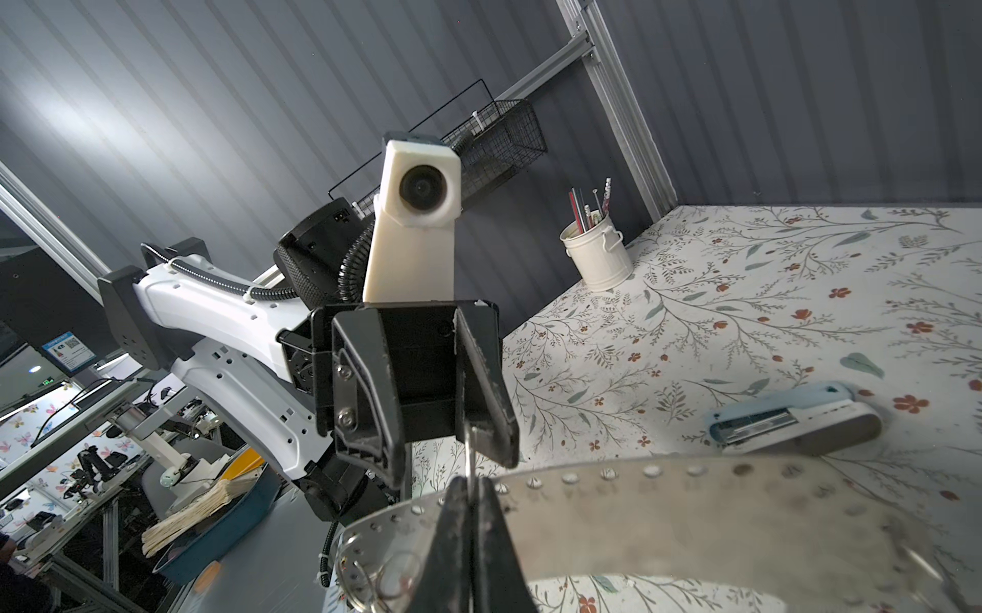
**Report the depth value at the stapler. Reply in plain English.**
Close to 10.4 inches.

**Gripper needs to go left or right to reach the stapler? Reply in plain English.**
Going by the photo, right.

